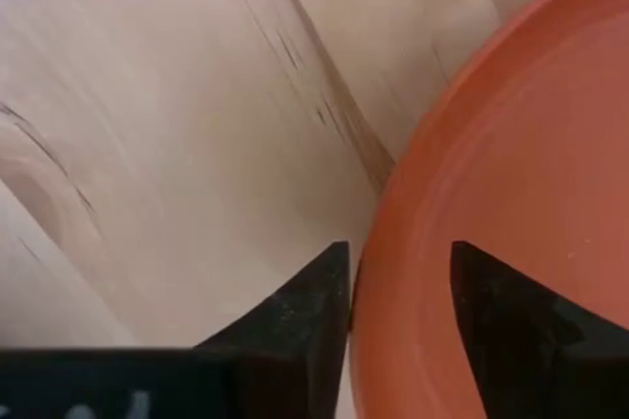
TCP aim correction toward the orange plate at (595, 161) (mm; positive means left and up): (-56, 18)
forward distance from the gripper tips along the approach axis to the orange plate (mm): 23
